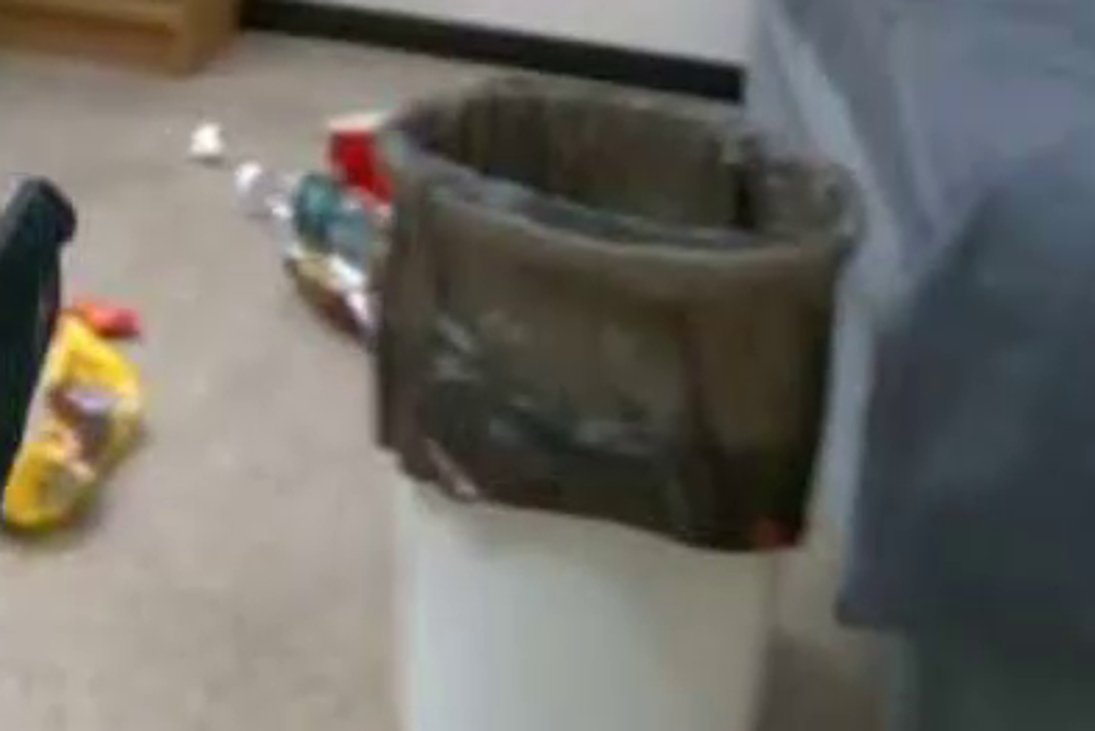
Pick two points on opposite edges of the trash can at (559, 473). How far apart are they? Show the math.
Actual size ≈ 20.6 cm
Endpoints: (381, 443), (803, 514)
Size in the image = √((803 − 381)² + (514 − 443)²) = 428 px
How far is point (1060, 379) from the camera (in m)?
0.648
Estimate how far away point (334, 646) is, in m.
0.816
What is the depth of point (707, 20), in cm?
211.2
